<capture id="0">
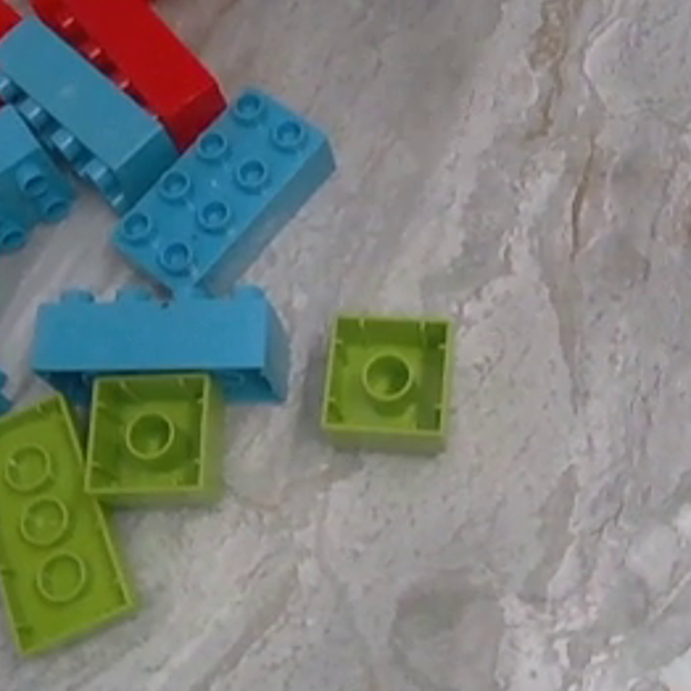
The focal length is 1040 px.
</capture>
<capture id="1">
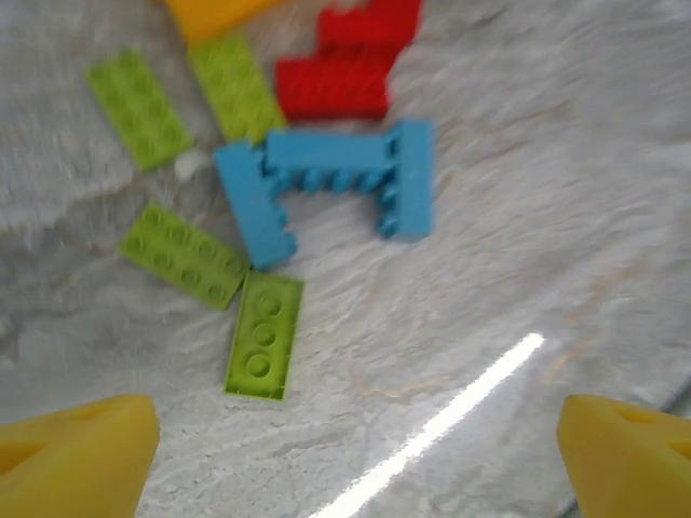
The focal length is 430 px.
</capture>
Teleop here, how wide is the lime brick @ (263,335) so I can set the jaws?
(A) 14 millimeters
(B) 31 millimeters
B
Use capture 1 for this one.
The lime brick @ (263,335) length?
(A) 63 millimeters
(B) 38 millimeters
A
